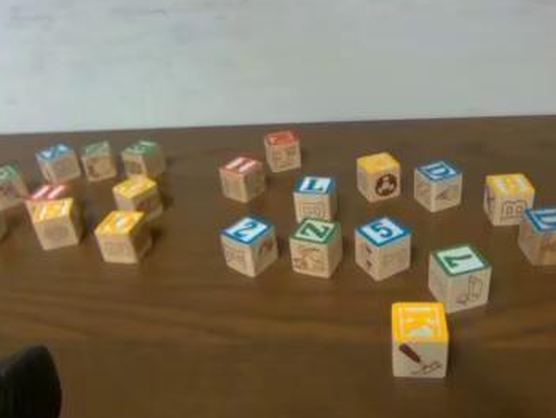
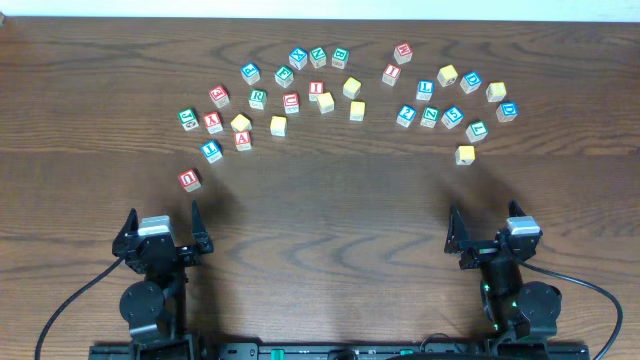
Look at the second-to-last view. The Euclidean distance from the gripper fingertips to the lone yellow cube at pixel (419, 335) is 202 mm.
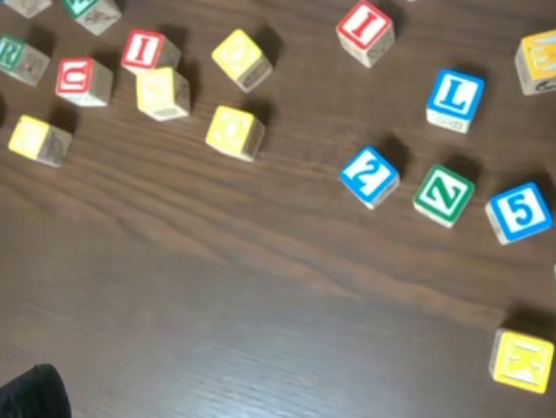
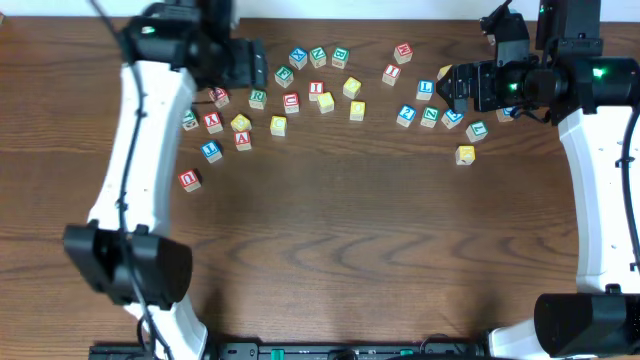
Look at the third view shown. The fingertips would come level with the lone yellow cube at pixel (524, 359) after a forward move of 170 mm.
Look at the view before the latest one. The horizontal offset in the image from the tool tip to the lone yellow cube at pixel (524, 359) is 128 mm right.
